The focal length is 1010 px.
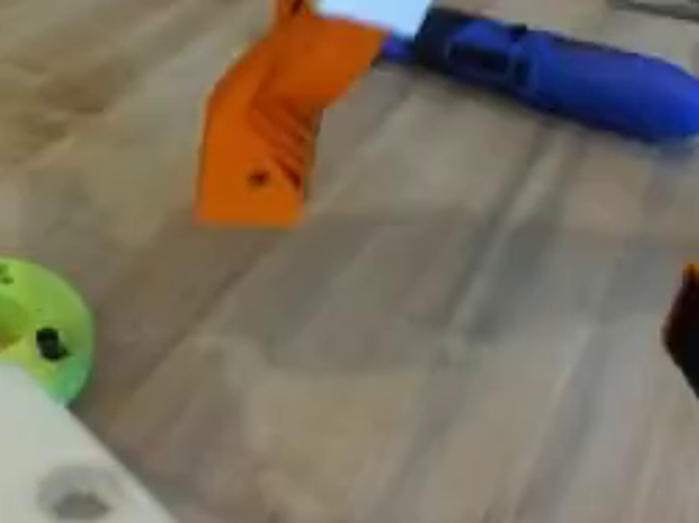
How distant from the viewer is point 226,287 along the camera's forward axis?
0.452 meters

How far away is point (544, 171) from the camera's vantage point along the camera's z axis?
22.84 inches

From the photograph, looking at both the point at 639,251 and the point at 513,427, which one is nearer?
the point at 513,427

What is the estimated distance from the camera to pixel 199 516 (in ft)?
1.146

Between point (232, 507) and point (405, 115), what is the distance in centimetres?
31.6

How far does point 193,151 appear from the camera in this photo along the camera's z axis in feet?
1.763

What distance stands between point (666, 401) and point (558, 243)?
11.0cm

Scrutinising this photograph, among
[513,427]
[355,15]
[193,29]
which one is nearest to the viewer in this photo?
[355,15]

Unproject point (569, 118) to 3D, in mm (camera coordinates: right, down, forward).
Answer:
(130, -86, 632)

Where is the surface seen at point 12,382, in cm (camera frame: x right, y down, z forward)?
(-4.7, 1.7, 13.7)

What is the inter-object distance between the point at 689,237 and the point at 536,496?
218 mm

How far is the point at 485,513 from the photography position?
376mm

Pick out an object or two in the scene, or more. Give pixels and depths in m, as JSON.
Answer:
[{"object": "blue screwdriver", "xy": [566, 76], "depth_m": 0.611}]

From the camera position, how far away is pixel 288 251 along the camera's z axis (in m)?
0.480

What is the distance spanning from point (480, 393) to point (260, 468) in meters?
0.104

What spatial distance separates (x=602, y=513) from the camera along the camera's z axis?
387 millimetres

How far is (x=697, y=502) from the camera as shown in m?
0.400
